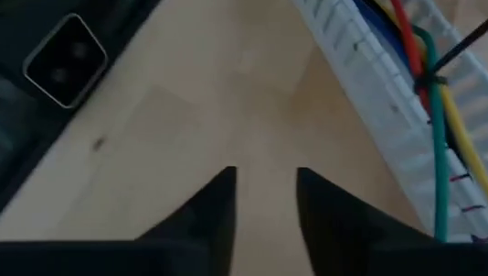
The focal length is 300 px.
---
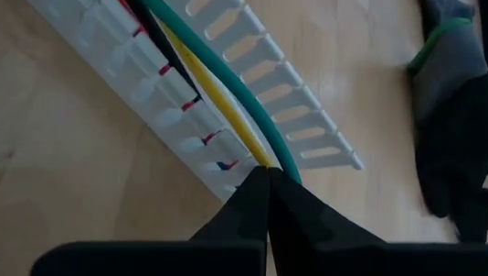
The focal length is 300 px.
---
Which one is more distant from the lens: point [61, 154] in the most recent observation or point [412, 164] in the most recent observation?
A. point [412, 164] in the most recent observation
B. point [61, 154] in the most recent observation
A.

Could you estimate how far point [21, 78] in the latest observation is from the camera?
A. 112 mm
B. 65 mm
A.

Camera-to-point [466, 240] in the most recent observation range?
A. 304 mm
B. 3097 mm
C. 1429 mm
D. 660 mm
A.

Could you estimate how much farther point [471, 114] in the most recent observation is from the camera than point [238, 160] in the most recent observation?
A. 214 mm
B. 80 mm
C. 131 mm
C.

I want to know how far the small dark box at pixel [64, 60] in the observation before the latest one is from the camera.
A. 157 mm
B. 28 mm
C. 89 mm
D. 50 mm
A.

